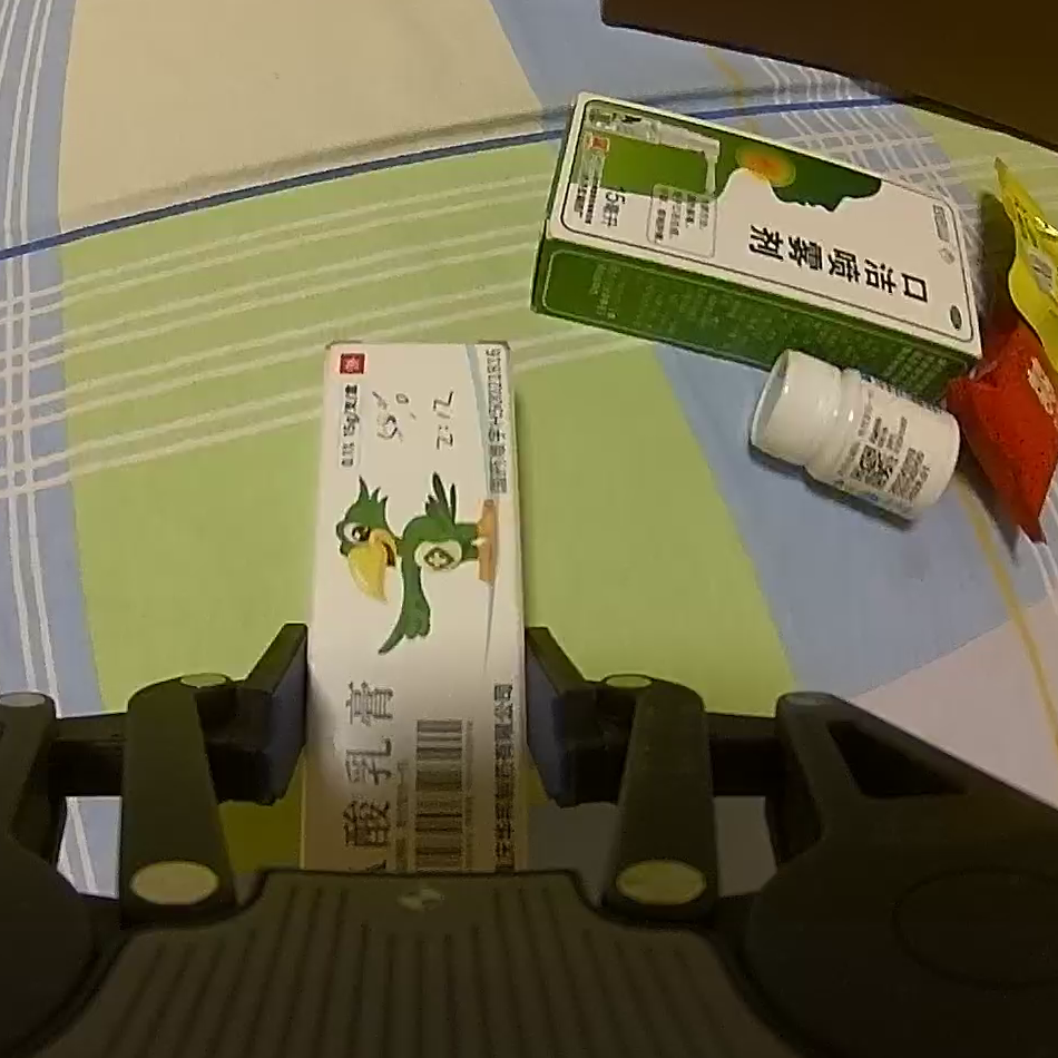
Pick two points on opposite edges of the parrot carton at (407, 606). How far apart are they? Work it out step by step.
Physical size ≈ 3.8 cm
Edge pixels: (312, 606), (521, 608)
Apparent size = sqrt((521 - 312)^2 + (608 - 606)^2) = 209 px
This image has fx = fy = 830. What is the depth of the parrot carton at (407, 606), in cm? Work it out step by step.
Distance from the camera = focal length * physical size / apparent size = 830 * 3.8 / 209 = 15.1 cm
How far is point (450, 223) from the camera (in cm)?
21.9
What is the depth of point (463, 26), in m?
0.251
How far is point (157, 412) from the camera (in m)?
0.196
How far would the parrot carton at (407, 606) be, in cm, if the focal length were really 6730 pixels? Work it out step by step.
Distance from the camera = focal length * physical size / apparent size = 6730 * 3.8 / 209 = 122.4 cm
